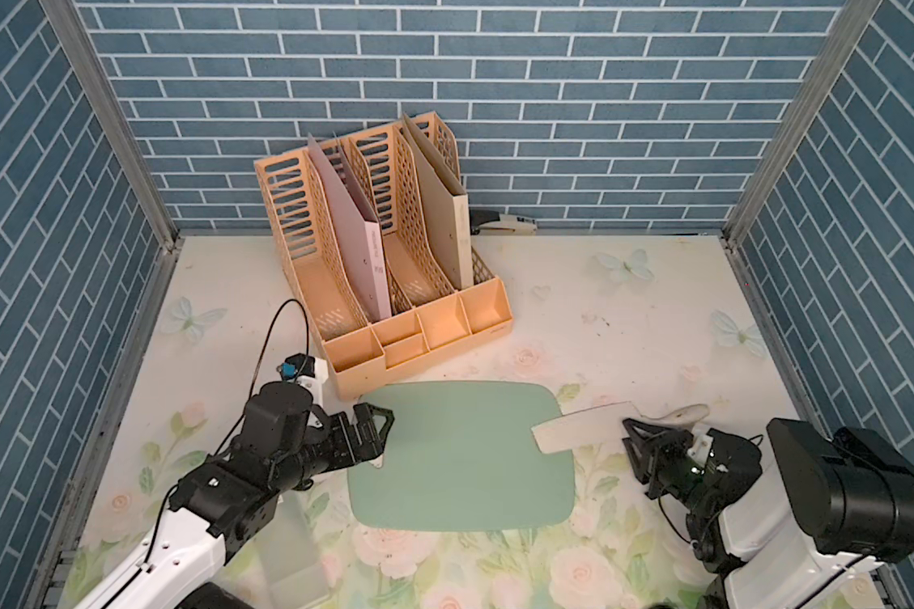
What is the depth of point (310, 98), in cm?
103.4
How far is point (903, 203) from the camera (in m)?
0.834
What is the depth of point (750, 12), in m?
0.922
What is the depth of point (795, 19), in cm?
93.1
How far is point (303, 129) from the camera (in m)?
1.079
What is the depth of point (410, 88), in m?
1.016
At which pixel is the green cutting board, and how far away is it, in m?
(455, 457), 0.927 m
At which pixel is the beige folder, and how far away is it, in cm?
(450, 200), 86.8 cm
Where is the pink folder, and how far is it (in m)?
(359, 234), 0.834 m
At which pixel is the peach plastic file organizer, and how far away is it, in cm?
(372, 225), 82.4 cm
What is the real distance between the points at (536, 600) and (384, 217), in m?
0.705
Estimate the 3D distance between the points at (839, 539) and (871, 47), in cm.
77.4
